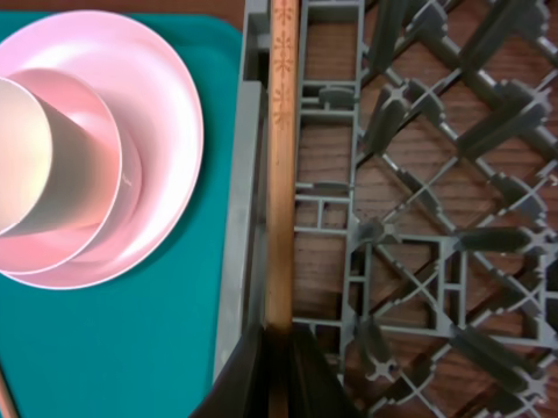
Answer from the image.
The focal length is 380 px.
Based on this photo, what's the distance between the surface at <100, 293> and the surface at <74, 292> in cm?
1.9 centimeters
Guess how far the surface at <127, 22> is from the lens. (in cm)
I'd say 24.7 centimeters.
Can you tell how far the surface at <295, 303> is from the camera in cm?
The depth is 23.3 centimeters.
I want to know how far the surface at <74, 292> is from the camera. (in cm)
That's 25.3 centimeters.
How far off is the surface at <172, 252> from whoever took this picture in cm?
I'd say 24.6 centimeters.
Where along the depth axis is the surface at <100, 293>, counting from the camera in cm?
Depth: 25.1 centimeters.
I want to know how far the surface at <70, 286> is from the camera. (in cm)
Maybe 23.2 centimeters.
